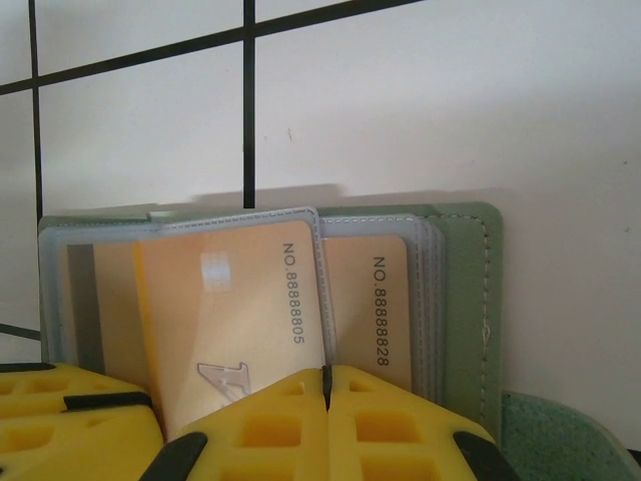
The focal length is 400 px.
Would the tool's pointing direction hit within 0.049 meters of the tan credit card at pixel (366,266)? Yes
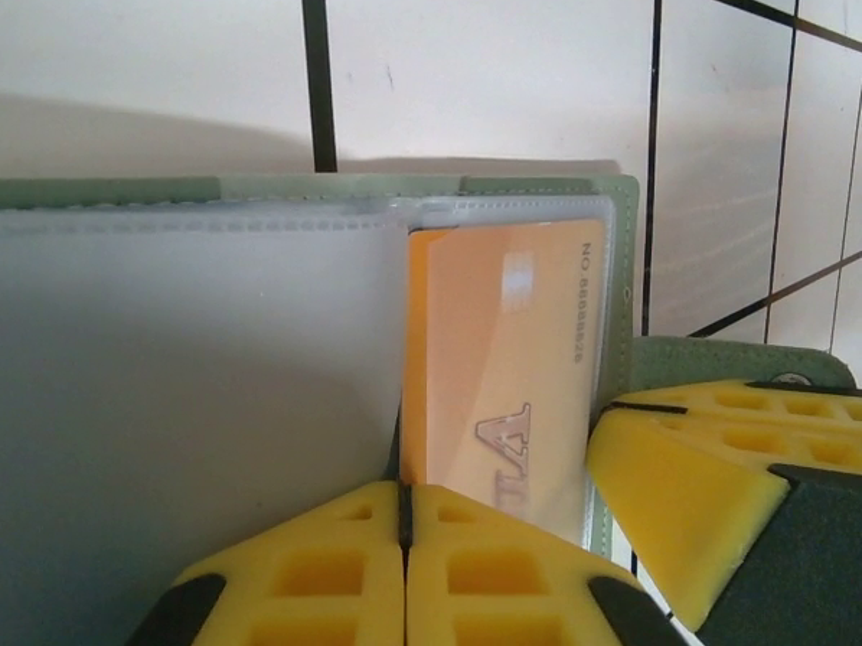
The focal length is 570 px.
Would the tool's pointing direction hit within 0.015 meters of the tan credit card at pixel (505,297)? No
